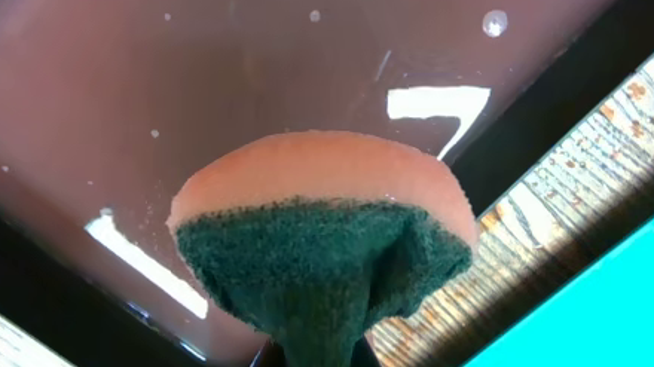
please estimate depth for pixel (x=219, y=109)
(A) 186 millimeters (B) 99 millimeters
A

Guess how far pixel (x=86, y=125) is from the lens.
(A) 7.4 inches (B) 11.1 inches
A

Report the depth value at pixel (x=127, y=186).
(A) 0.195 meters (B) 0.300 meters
A

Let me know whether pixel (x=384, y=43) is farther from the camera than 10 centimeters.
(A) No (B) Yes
B

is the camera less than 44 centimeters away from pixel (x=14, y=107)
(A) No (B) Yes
B

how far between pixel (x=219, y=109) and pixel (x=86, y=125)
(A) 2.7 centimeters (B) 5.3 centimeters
B

